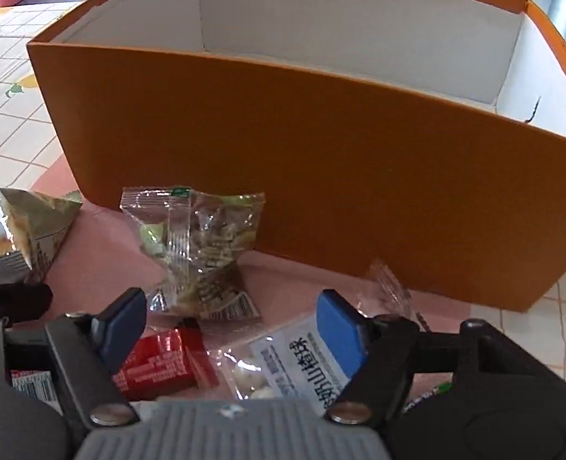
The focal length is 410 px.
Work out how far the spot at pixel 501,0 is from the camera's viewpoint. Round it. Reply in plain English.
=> The range from the camera to the spot at pixel 501,0 is 0.25 m.
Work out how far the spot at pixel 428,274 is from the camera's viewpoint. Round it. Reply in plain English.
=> The range from the camera to the spot at pixel 428,274 is 0.20 m.
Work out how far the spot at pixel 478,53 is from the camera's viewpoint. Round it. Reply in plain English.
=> The range from the camera to the spot at pixel 478,53 is 0.29 m.
